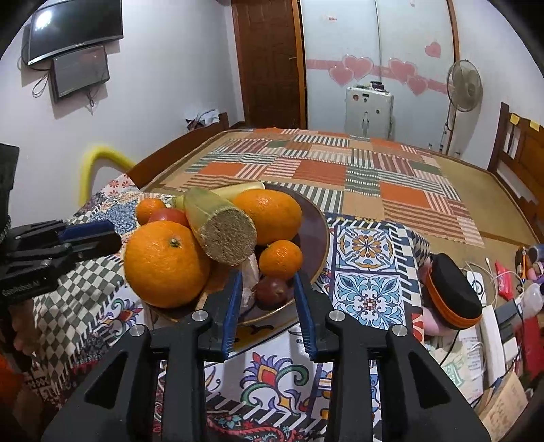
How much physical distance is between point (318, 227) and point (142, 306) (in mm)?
185

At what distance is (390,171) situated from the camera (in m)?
0.716

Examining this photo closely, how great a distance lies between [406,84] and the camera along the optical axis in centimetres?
123.1

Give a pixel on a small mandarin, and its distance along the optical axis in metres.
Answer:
(281, 259), 0.149 metres

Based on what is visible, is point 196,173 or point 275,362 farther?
point 196,173

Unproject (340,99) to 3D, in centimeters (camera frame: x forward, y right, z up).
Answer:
(160.5, 69.2, 117.1)

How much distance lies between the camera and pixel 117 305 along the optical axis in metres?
0.164

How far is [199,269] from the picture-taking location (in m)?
0.138

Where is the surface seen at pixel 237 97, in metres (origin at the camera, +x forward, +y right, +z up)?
(2.456, -0.378, 1.742)

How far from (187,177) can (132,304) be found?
28.05 inches

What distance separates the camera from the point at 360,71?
135.6 cm

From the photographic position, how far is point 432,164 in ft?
2.540

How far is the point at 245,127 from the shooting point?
8.818ft

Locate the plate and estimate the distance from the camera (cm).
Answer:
(318, 235), 18.7 cm

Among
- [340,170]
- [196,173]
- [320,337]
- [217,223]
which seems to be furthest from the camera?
[196,173]

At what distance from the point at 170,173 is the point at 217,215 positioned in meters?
0.886

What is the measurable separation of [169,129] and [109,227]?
1777mm

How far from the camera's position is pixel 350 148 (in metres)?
0.899

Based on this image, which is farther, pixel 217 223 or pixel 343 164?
pixel 343 164
